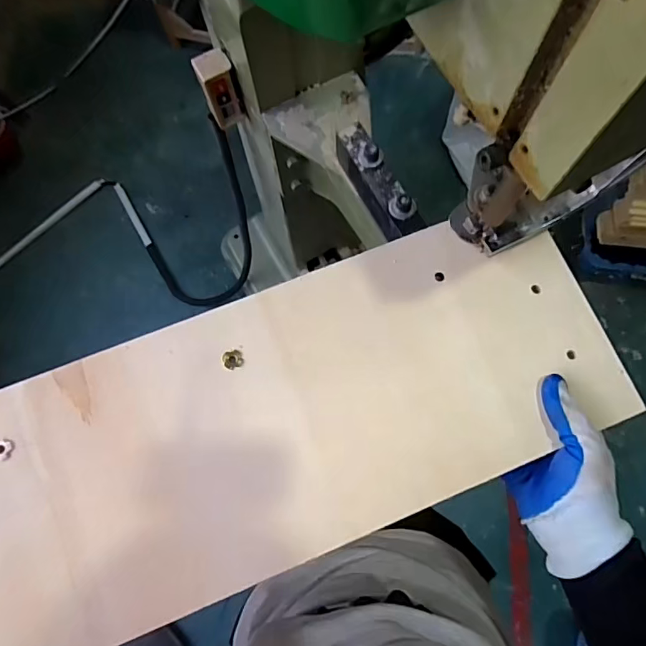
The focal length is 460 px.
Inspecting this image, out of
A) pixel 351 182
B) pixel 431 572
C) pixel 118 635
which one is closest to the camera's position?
pixel 118 635

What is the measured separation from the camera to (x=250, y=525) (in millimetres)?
371

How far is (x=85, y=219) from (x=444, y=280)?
1509mm

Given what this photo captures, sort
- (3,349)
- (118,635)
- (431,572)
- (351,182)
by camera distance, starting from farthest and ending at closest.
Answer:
(3,349) > (351,182) > (431,572) > (118,635)

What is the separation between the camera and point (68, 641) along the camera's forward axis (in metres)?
0.35

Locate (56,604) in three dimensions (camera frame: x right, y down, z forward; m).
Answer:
(-0.204, 0.215, 0.354)

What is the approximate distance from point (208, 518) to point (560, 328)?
0.34m

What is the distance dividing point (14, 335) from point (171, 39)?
119.2 cm

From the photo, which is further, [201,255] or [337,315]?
[201,255]

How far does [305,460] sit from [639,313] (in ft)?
4.71

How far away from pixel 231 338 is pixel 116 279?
129.1cm

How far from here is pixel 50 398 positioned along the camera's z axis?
0.39 metres

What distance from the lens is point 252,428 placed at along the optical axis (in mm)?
383

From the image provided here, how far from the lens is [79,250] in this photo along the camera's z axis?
155.1cm

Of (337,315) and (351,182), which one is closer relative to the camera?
(337,315)

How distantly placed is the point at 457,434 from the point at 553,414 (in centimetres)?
7.9

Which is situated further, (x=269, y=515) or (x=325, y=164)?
(x=325, y=164)

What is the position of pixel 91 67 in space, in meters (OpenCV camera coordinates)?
(-0.843, -0.934, 1.691)

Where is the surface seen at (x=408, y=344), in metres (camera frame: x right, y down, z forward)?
(0.075, 0.019, 0.407)

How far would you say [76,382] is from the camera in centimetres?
39.1

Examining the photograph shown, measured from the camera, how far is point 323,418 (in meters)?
0.39

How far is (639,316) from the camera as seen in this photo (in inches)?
55.75

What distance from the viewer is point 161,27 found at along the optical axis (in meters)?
1.69
